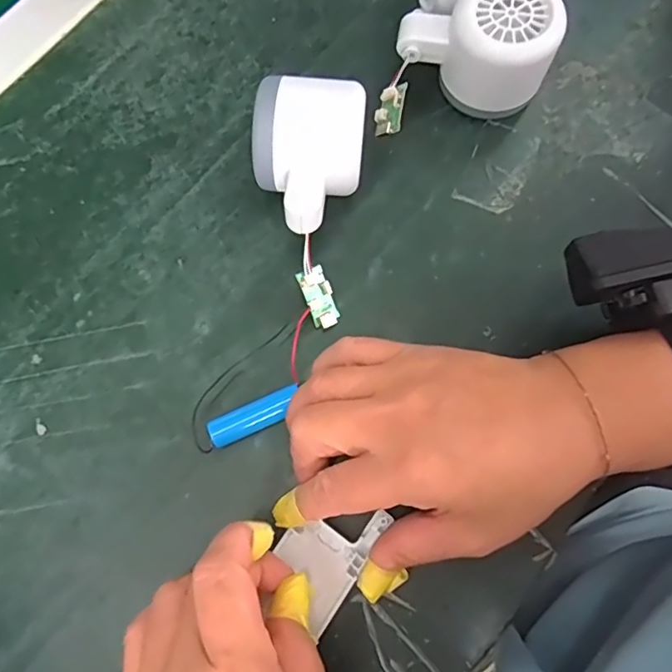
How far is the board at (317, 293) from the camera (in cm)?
29.1
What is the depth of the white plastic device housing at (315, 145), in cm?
29.3
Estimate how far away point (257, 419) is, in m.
0.272
